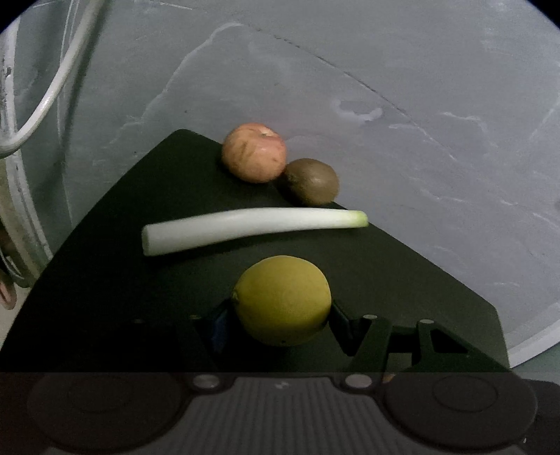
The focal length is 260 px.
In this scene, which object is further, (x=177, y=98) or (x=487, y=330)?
(x=487, y=330)

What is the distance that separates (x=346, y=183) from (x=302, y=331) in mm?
222

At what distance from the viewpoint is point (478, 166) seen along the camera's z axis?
0.245m

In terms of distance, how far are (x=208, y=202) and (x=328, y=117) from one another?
152mm

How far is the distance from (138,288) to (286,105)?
0.726 feet

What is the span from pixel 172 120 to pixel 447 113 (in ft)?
1.034

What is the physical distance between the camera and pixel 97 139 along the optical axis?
0.297 metres

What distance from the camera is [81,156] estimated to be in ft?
1.052

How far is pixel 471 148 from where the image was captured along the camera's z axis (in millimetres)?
232

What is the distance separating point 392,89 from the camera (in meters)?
0.212

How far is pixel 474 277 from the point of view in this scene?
15.08 inches

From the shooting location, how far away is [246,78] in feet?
0.751

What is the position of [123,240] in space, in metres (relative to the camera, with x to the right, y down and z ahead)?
(-0.111, -0.002, 0.157)

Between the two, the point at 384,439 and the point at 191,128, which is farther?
the point at 191,128

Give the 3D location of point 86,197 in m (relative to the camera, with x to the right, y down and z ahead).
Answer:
(-0.370, -0.088, 0.385)

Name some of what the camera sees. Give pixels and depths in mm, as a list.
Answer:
- leek stalk (252, 226): 198 mm
- apple (254, 156): 228 mm
- kiwi (312, 181): 249 mm
- dark board (105, 266): 140 mm

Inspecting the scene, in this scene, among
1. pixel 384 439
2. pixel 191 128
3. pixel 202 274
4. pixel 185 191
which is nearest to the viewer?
pixel 384 439

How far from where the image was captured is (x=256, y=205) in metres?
0.239
